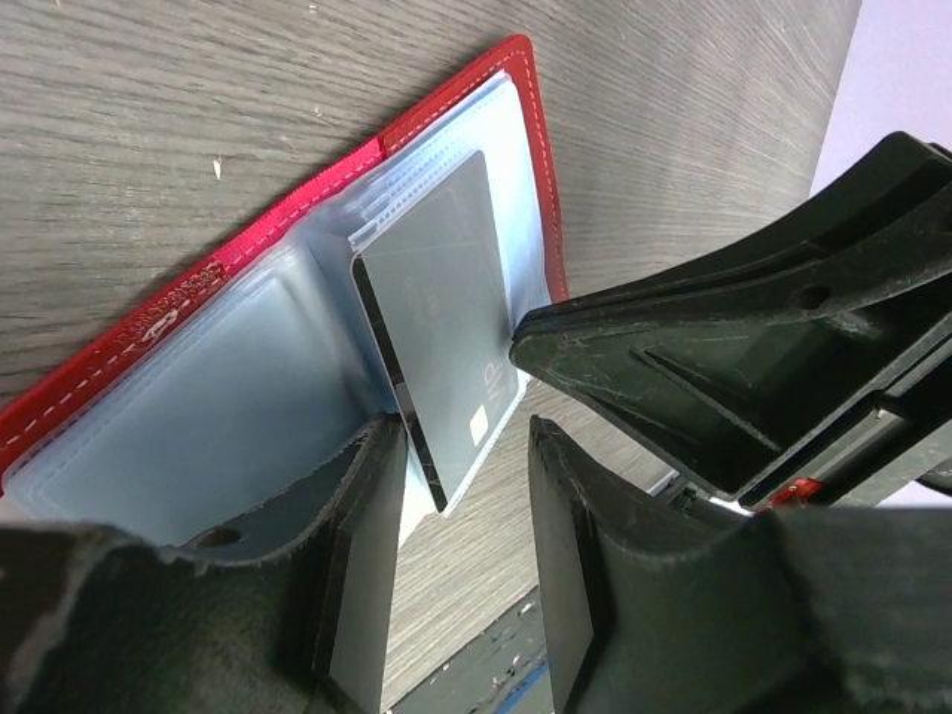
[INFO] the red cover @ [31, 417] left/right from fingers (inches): left 2.6
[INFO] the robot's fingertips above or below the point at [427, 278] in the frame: below
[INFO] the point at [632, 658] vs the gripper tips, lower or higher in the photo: lower
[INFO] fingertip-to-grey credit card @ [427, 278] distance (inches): 1.6
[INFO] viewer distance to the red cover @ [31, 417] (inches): 3.5
